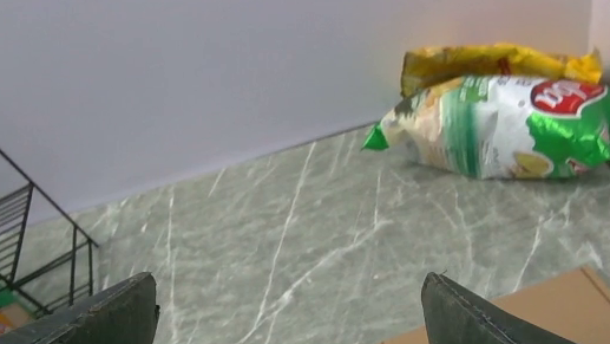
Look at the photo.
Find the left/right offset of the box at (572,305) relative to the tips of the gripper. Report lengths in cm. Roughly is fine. right by 21 centimetres
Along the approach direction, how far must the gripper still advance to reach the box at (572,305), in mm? approximately 101 millimetres
